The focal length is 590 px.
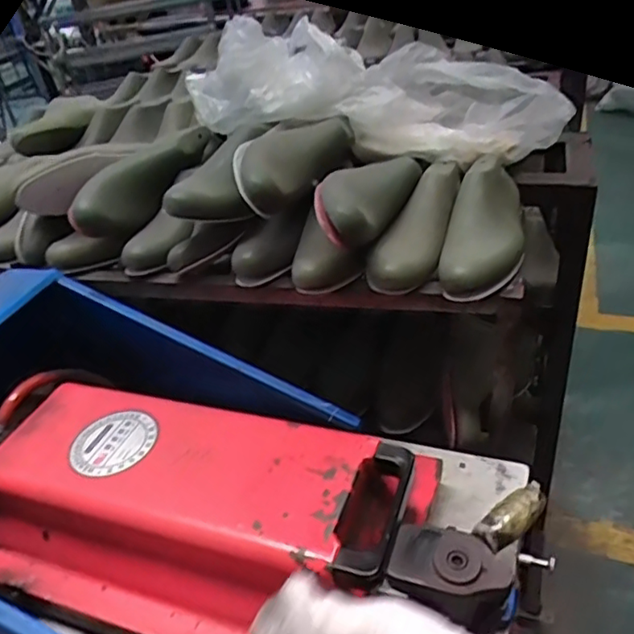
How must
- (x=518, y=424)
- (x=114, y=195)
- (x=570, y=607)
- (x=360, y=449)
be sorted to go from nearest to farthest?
(x=360, y=449)
(x=114, y=195)
(x=518, y=424)
(x=570, y=607)

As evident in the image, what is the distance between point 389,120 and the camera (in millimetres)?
836

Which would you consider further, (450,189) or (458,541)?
(450,189)

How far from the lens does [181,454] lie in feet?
2.10

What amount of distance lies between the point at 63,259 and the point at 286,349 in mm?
372

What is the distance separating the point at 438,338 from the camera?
2.875 feet

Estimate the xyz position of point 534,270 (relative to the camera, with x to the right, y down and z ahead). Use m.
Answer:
(0.388, -0.082, 1.059)

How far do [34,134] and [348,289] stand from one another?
0.74 metres

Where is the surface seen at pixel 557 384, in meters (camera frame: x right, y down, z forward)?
(0.469, 0.133, 1.162)

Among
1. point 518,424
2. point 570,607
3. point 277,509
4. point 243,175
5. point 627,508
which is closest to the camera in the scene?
point 277,509

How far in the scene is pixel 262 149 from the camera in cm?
73.9

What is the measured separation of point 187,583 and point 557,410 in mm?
868

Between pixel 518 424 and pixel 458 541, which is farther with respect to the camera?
pixel 518 424

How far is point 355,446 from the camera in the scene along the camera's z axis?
0.62 m

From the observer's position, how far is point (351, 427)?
0.80 m

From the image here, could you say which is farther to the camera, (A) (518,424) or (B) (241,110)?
(A) (518,424)

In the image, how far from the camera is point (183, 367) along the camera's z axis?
2.765 feet

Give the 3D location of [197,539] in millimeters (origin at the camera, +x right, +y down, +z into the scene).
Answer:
(-112, 209, 557)

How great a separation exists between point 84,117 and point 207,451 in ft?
2.78

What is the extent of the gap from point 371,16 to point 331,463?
1613 mm

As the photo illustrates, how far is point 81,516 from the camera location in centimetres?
59.8

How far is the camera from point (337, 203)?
26.31 inches

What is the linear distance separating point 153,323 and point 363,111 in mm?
406
